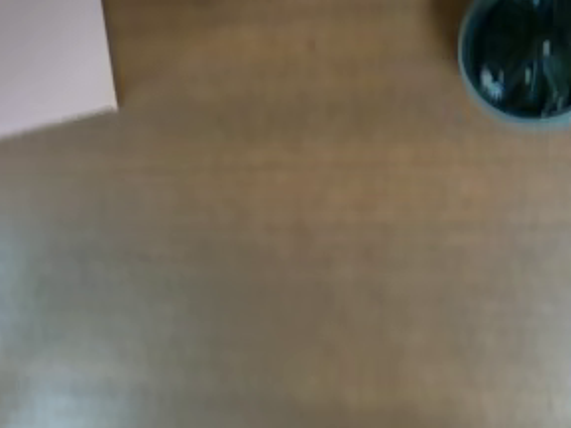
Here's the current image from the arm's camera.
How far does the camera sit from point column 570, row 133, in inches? Around 9.3 inches.
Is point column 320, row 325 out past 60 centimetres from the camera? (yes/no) No.
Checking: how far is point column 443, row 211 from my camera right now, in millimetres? Around 256 millimetres.
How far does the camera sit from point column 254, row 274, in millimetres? Around 286 millimetres.
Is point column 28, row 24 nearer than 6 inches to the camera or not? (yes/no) No.
